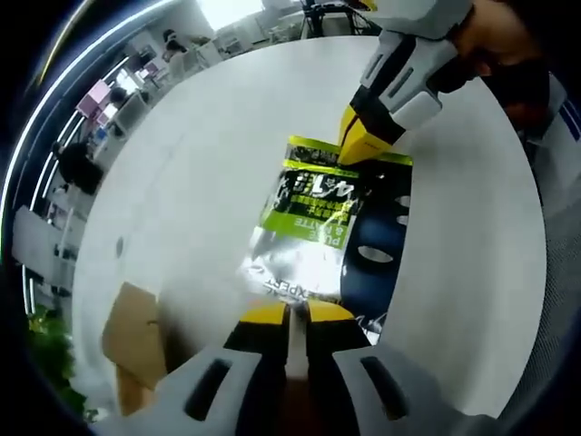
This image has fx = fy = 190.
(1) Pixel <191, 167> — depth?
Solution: 23.8 centimetres.
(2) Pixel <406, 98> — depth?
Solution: 8.3 centimetres.
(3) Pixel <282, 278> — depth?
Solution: 14.0 centimetres.
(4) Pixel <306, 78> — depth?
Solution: 25.8 centimetres.
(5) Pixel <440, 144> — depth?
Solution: 14.6 centimetres.
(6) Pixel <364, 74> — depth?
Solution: 12.0 centimetres.
